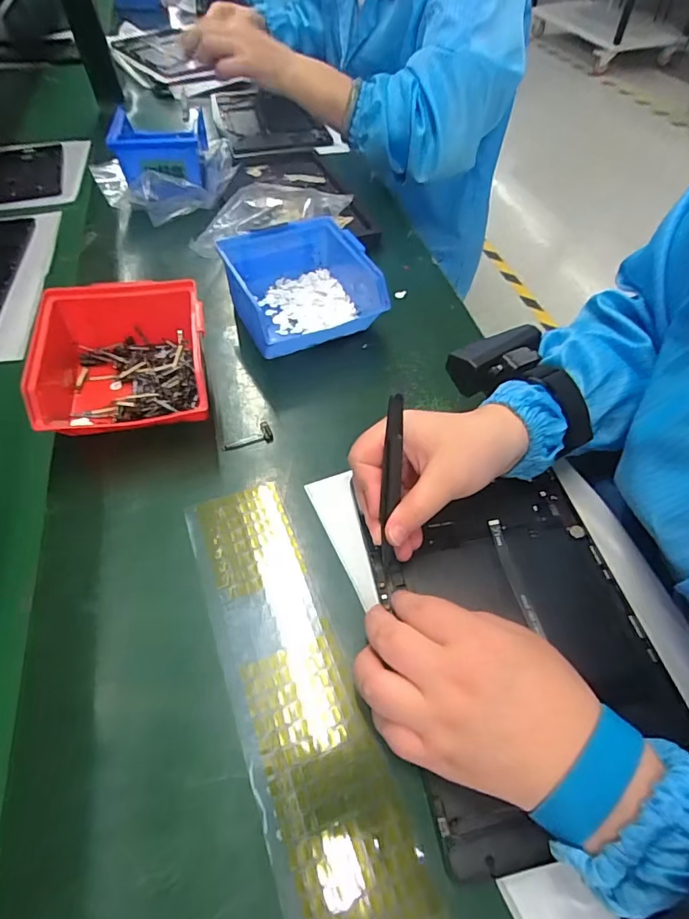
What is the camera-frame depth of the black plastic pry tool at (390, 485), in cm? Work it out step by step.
Edges: (397, 393), (387, 576)
True span across the line of sight: about 11.7 cm
Span in pixels = sqrt((397 - 387)^2 + (576 - 393)^2) = 183 px
Focal length: about 480 px
Depth = focal length * true span / span in pixels = 480 * 11.7 / 183 = 30.7 cm
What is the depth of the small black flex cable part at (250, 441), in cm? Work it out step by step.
Edges: (222, 446), (273, 436)
True span across the line of sight: about 4.3 cm
Span in pixels = sqrt((273 - 222)^2 + (446 - 436)^2) = 52 px
Depth = focal length * true span / span in pixels = 480 * 4.3 / 52 = 39.7 cm
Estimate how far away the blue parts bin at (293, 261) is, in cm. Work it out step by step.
Edges: (235, 313), (381, 271)
True span across the line of sight: about 14.5 cm
Span in pixels = sqrt((381 - 235)^2 + (313 - 271)^2) = 152 px
Depth = focal length * true span / span in pixels = 480 * 14.5 / 152 = 45.8 cm
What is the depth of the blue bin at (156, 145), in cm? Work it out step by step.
Edges: (106, 145), (207, 145)
True span across the line of sight: about 13.0 cm
Span in pixels = 207 - 106 = 101 px
Depth = focal length * true span / span in pixels = 480 * 13.0 / 101 = 61.8 cm
